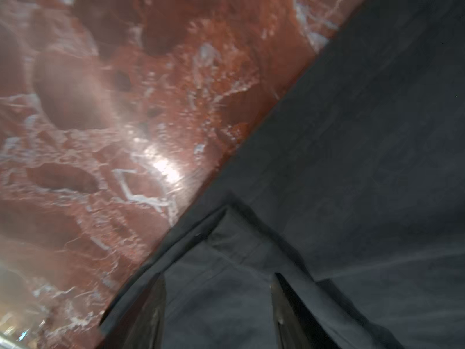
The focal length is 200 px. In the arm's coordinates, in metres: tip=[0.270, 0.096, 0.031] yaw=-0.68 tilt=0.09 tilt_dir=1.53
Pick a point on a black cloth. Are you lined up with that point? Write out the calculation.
Black cloth: pixel (354, 200)
Going straight down, the gripper lands at: (220, 252)
Gap right in the image ~ 0.067 m
Gap up in the image ~ 0.035 m
Image right, in the arm's axes = (cos(yaw), sin(yaw)) = (cos(-0.68), sin(-0.68)) = (0.778, -0.629)
Image up, in the arm's axes = (-sin(yaw), cos(yaw)) = (0.629, 0.778)
Move = gap right * image right + gap up * image up = 0.067 * (0.778, -0.629) + 0.035 * (0.629, 0.778) = (0.074, -0.015) m
Goal = tip + move = (0.270, 0.096) + (0.074, -0.015) = (0.344, 0.081) m
Distance to move = sqrt(0.074**2 + (-0.015)**2) = 0.076 m
Lined up (within 0.02 m)? 0.076 >= 0.02, so no
